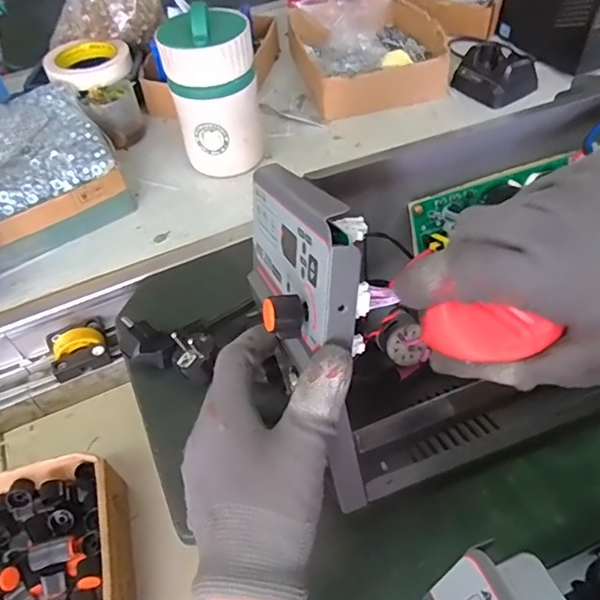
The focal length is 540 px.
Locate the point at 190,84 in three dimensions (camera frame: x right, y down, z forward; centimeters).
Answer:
(-11.2, -22.2, 55.2)

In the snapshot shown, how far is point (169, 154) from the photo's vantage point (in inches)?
26.29

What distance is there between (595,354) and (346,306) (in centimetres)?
10.2

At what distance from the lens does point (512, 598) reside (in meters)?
0.17

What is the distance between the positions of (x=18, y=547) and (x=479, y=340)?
0.42m

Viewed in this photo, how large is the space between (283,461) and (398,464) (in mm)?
110

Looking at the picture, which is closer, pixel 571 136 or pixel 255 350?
pixel 255 350

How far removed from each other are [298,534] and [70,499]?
283mm

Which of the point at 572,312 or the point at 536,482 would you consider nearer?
the point at 572,312

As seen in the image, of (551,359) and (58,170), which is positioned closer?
(551,359)

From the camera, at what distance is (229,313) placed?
0.47 m

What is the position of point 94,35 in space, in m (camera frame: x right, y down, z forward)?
(-0.280, -0.360, 0.731)

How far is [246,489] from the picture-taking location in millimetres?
242

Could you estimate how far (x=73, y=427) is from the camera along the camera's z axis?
51.9 centimetres

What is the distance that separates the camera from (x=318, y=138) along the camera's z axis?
66.7cm

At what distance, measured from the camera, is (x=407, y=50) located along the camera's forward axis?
767 mm

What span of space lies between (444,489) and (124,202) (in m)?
0.44

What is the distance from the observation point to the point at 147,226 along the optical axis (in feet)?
1.92

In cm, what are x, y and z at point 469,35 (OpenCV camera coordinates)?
(25.7, -40.0, 81.2)

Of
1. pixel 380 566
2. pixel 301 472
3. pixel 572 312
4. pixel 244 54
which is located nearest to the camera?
pixel 572 312

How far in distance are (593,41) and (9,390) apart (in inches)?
31.52

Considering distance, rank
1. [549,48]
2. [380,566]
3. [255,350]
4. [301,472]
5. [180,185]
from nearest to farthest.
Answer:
[301,472], [255,350], [380,566], [180,185], [549,48]

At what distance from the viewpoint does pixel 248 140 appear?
0.61 metres
